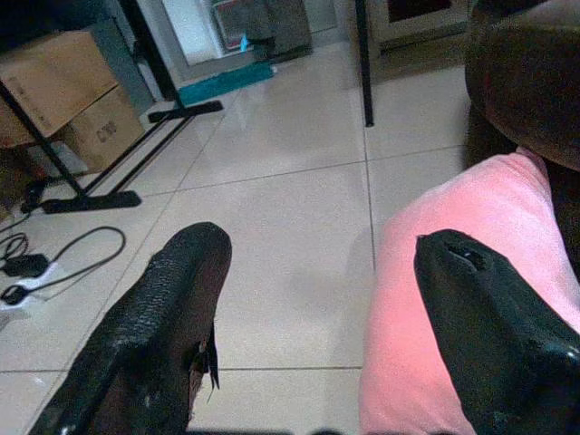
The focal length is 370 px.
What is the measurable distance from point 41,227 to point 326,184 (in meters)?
0.871

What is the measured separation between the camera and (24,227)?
112.8 cm

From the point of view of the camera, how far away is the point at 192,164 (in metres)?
1.182

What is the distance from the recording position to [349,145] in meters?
1.017

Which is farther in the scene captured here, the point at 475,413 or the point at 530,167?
the point at 530,167

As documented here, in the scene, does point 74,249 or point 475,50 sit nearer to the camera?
point 475,50

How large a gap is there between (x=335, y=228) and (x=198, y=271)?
0.712 metres

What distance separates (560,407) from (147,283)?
0.070 m

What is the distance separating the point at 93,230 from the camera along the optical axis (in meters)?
1.014

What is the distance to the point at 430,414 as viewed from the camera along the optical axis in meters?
0.374

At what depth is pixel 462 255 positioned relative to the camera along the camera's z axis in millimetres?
81

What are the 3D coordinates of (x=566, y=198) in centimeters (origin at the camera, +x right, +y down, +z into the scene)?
(35.7, -2.2, 48.2)

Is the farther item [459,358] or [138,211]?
[138,211]

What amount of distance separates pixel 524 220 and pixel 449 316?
1.352 feet

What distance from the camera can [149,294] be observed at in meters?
0.065

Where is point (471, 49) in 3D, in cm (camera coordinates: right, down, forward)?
(27.1, -25.4, 56.4)

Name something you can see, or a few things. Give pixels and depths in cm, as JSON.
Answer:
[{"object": "pillow", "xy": [399, 308], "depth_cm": 44.0}]

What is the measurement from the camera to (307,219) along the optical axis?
2.702ft
